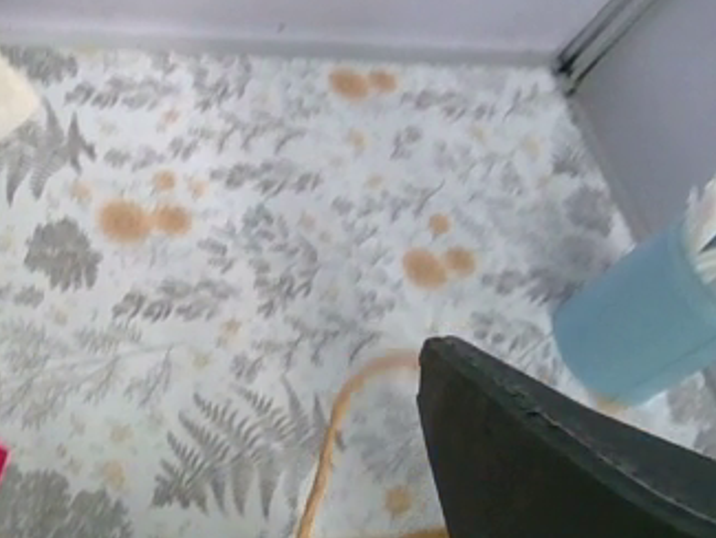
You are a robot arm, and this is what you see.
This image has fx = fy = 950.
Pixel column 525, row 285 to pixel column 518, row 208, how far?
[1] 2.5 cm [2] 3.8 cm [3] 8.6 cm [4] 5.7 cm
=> 3
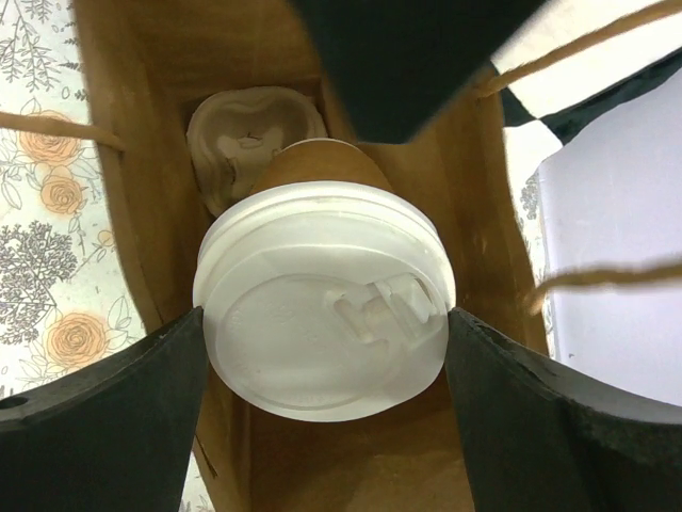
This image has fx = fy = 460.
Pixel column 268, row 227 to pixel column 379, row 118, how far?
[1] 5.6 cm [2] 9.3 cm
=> 1
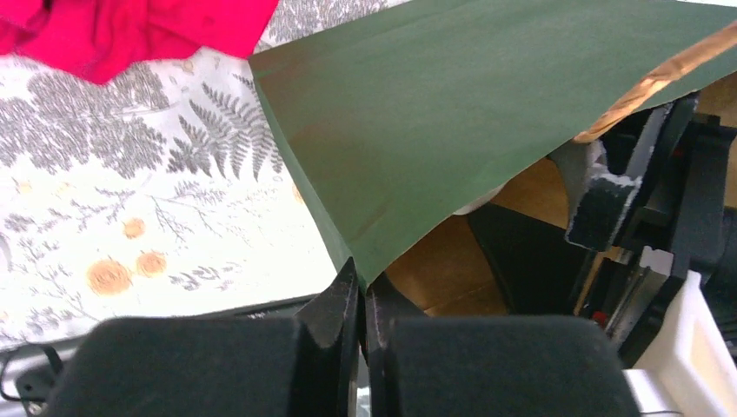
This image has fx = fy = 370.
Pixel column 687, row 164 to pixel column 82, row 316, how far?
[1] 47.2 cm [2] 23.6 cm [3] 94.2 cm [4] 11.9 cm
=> 1
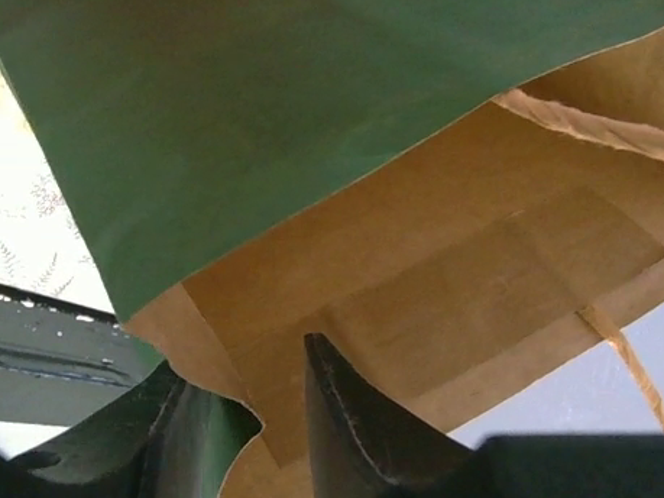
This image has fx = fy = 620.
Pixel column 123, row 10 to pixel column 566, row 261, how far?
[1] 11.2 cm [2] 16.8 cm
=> 2
